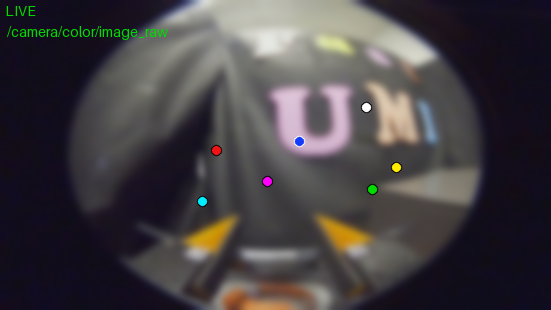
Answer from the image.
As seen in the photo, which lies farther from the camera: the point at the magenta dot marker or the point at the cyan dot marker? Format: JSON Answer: {"answer": "point at the magenta dot marker"}
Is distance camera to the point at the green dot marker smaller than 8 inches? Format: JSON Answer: {"answer": false}
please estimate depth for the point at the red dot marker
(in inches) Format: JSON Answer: {"answer_in": 15.7}
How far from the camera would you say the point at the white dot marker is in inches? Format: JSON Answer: {"answer_in": 17.1}
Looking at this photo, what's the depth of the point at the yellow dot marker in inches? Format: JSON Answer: {"answer_in": 17.3}
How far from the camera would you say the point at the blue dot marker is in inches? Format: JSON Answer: {"answer_in": 19.1}
